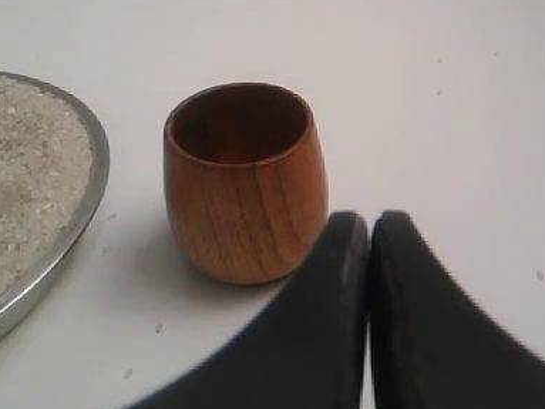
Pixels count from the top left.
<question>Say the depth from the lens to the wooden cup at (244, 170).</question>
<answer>Its depth is about 11.8 in.</answer>
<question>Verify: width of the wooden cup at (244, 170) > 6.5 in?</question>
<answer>no</answer>
